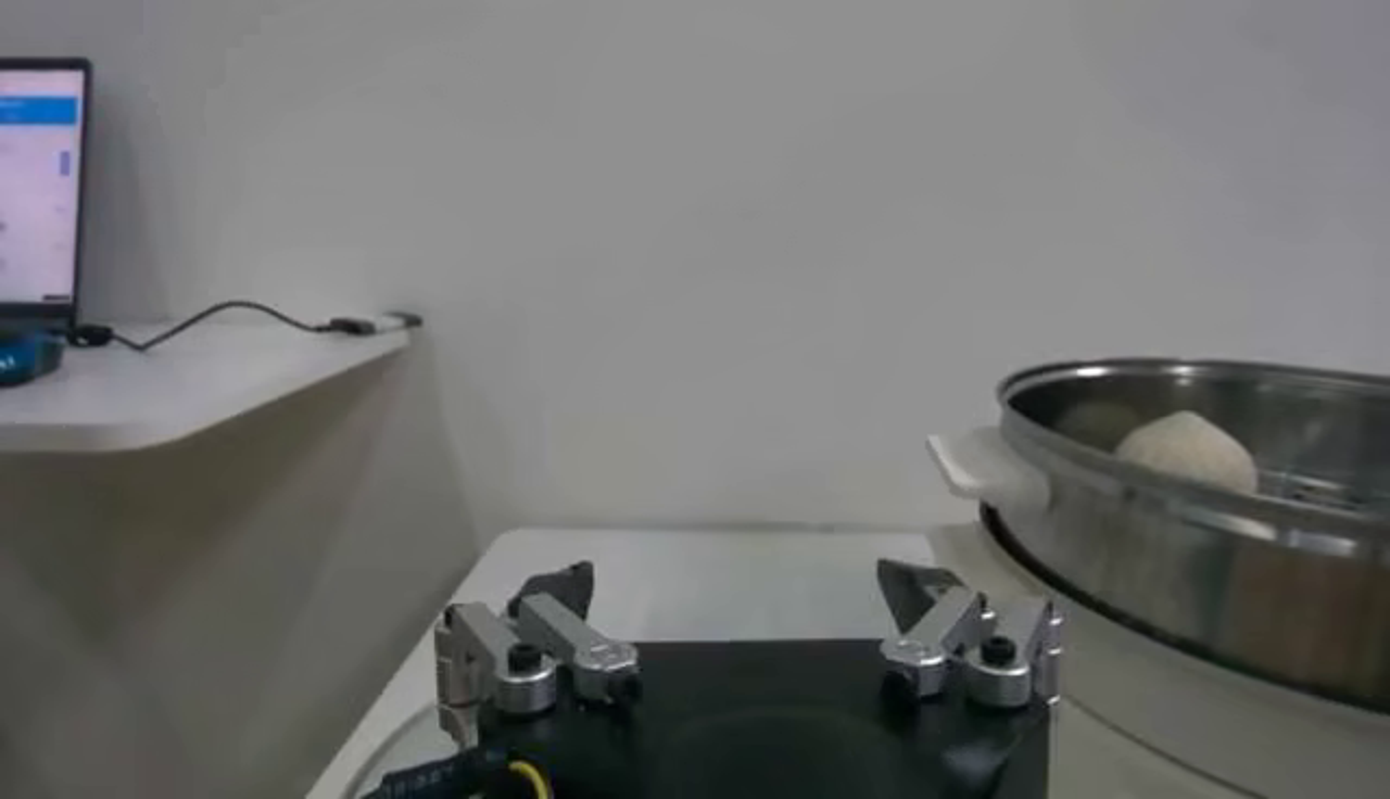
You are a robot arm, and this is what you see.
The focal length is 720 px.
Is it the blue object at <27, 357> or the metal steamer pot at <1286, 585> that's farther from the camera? The more distant is the blue object.
